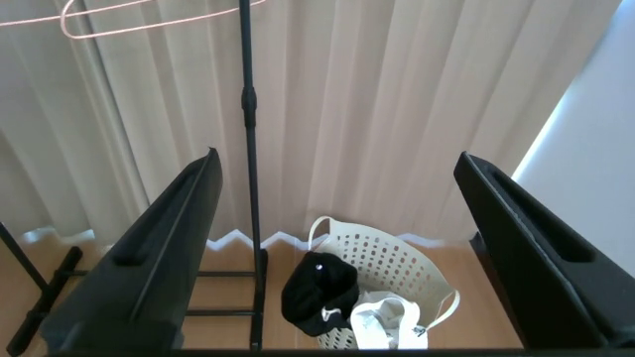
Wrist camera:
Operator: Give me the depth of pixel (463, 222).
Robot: Somewhere near 146.1 cm.
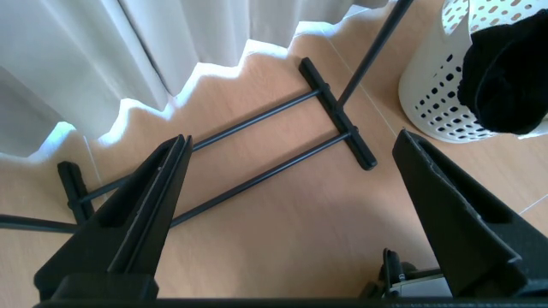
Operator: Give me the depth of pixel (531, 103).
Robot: Somewhere near 51.2 cm.
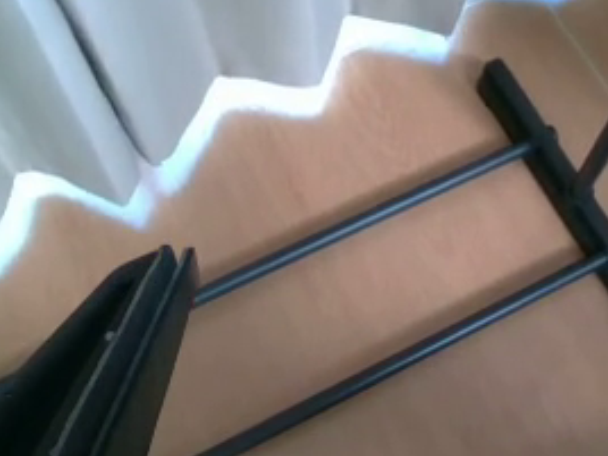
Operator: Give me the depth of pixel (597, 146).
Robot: Somewhere near 74.3 cm.
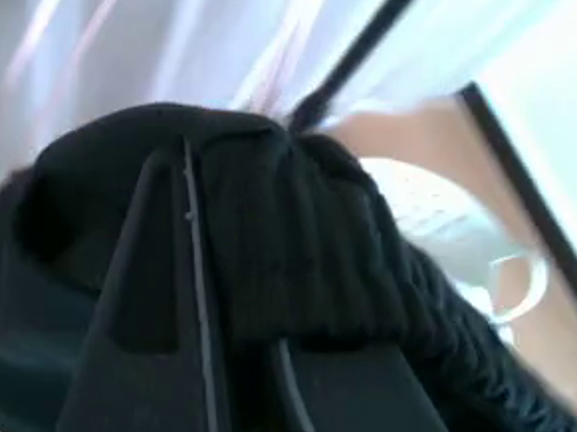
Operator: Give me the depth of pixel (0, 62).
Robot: Somewhere near 84.7 cm.
